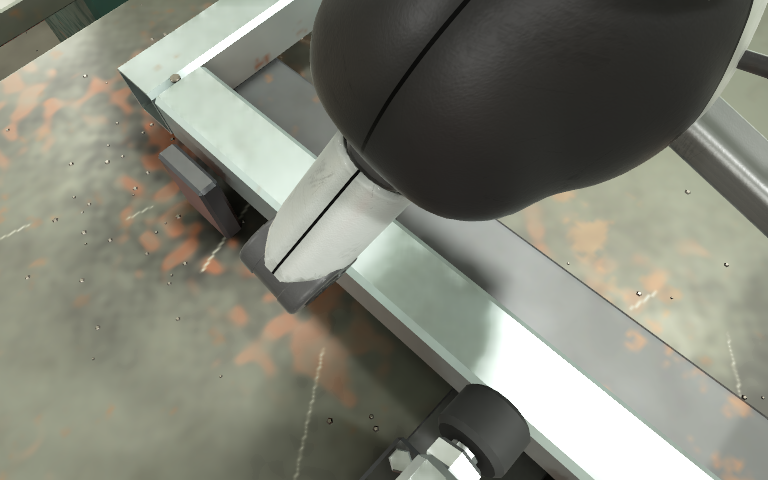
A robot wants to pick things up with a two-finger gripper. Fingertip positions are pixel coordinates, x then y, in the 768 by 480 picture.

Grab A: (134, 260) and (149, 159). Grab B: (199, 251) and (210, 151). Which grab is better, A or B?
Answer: B

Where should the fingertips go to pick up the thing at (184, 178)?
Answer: [[181, 218], [230, 180]]

